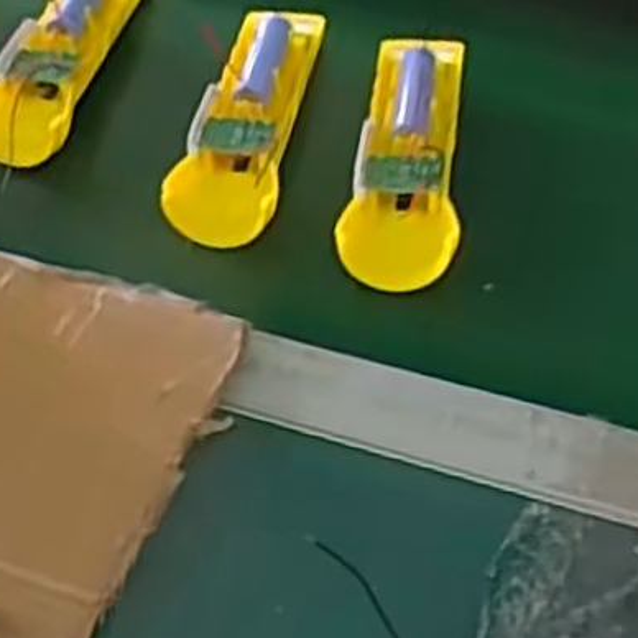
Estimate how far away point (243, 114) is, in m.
0.558
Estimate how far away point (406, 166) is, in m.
0.537
